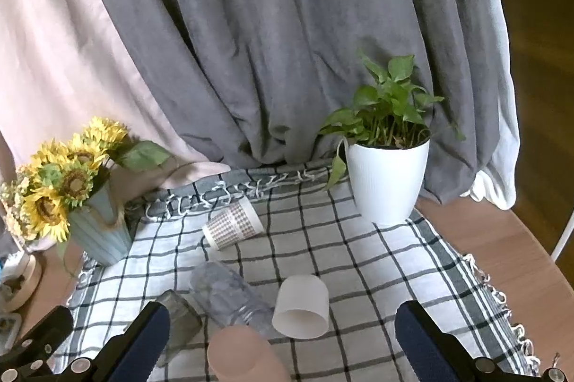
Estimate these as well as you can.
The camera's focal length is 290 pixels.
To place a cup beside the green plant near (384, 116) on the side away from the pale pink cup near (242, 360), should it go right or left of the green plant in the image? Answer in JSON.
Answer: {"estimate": "right"}
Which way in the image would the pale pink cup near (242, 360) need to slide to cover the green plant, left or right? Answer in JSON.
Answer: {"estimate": "right"}
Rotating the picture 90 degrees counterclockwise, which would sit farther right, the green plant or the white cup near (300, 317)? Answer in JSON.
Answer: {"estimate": "the white cup"}
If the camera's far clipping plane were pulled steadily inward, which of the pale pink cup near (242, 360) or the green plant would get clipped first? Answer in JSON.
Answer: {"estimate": "the green plant"}
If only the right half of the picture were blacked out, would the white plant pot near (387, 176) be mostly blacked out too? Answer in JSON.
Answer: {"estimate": "yes"}
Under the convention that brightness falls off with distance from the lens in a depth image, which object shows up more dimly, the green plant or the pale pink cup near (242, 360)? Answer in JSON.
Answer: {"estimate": "the green plant"}
